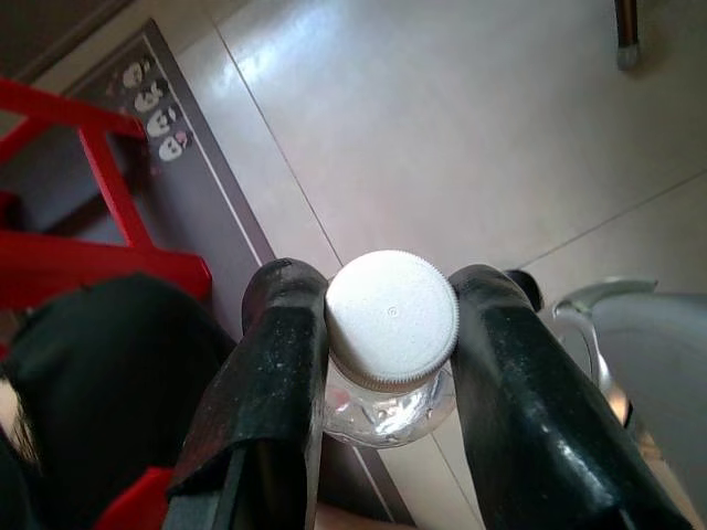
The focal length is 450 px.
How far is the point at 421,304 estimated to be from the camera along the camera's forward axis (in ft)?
0.283

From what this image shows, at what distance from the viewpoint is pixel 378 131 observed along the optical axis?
2.260 feet

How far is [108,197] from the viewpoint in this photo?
26.12 inches

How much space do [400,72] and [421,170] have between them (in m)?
0.156

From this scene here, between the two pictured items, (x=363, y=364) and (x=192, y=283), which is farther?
(x=192, y=283)

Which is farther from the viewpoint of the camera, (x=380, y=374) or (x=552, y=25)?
(x=552, y=25)

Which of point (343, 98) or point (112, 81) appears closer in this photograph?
point (343, 98)

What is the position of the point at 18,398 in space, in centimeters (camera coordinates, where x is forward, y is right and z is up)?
(25.8, -19.6, -8.0)

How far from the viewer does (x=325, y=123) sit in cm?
71.3

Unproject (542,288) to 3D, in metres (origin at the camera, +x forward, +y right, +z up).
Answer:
(0.623, 0.262, -0.039)

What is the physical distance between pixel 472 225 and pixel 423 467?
1.218 ft

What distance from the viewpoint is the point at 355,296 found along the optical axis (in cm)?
8.8

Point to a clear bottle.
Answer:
(393, 321)

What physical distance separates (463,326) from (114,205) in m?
0.700

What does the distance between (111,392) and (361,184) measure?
0.489 metres

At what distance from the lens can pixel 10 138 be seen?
70.1cm

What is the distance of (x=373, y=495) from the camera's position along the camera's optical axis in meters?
0.695

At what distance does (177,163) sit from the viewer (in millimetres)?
790
